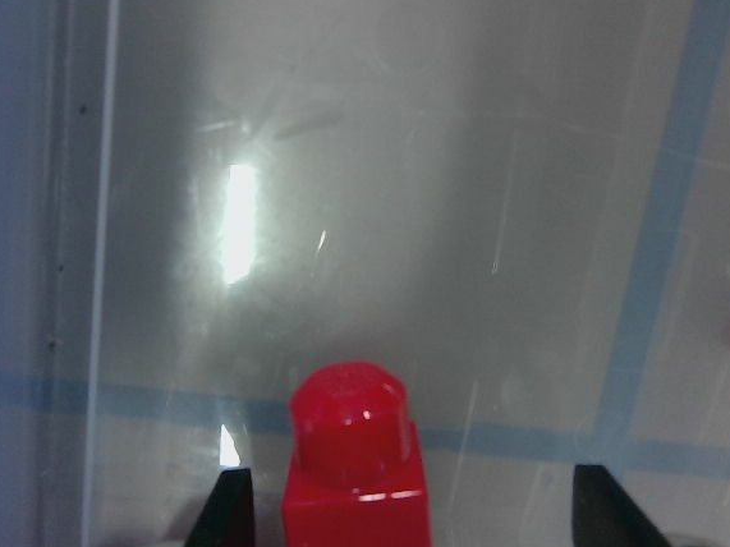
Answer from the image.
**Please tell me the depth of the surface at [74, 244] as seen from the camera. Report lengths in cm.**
The surface at [74, 244] sits about 14.5 cm away.

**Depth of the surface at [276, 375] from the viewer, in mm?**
Around 155 mm.

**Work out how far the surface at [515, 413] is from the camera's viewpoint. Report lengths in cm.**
Around 15.9 cm.

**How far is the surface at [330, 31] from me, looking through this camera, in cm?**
Depth: 13.5 cm.

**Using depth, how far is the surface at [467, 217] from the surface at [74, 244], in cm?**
9.6 cm or so.

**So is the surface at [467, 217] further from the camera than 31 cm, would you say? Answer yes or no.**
No

